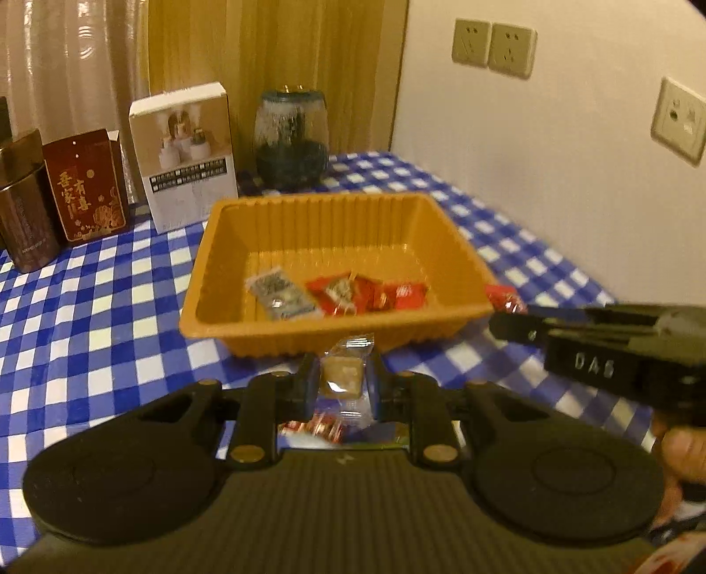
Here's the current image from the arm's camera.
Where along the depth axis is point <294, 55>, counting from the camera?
about 49.2cm
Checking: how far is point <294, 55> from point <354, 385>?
about 58.2cm
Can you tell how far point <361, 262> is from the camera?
about 40.2cm
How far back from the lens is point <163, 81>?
about 40.1cm
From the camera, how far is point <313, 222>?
about 39.9cm
